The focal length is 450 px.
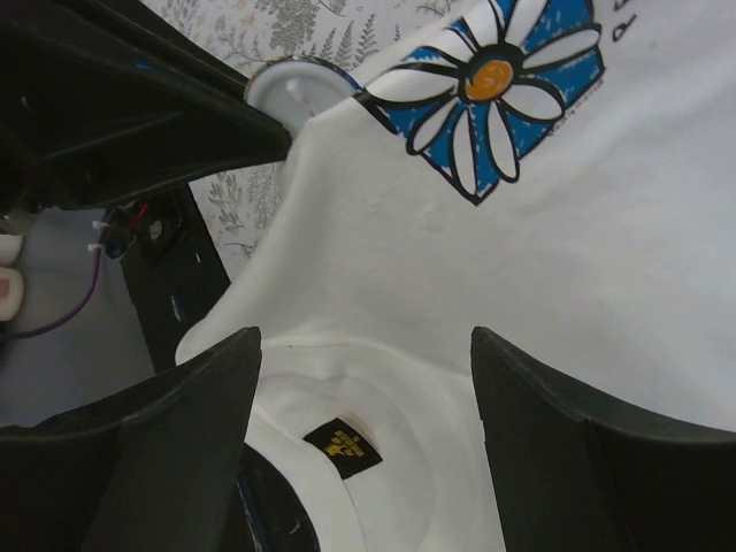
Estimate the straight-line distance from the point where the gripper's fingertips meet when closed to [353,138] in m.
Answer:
0.068

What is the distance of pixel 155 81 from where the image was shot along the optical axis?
136 mm

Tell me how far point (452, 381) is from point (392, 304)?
55 mm

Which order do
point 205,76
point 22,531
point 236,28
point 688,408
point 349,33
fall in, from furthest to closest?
point 236,28 > point 349,33 > point 688,408 > point 205,76 > point 22,531

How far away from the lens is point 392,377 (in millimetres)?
270

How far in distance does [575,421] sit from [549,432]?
12mm

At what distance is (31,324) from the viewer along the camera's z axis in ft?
2.014

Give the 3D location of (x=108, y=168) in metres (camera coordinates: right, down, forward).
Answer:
(-0.095, -0.041, 0.163)

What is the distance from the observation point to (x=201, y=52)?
0.148 metres

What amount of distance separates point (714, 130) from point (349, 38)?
9.90 inches

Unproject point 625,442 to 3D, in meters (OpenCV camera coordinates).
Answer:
(0.035, 0.022, 0.060)

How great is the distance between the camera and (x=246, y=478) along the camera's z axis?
0.327 metres

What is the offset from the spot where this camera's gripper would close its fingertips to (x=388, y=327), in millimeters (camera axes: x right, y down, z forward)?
(13, 8, 121)

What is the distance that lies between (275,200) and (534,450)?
0.305m

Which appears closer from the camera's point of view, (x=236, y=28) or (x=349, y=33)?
(x=349, y=33)

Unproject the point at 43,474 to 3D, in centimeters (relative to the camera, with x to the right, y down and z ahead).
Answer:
(-3.8, 2.3, 5.2)

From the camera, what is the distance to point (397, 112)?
0.149 metres

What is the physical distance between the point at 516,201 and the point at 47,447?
0.767ft

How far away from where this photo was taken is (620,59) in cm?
22.5

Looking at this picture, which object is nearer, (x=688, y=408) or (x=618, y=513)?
(x=618, y=513)

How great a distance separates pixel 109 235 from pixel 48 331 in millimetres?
179

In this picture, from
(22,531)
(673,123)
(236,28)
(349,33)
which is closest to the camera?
(22,531)

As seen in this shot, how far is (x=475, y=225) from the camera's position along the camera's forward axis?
25.4 cm

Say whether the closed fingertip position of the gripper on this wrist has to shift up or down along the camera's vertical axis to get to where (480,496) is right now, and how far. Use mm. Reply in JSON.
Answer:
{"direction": "down", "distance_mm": 91}

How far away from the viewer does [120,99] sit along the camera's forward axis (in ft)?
0.462

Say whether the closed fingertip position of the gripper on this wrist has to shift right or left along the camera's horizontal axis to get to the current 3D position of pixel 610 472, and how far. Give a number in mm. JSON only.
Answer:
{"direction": "right", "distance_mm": 36}
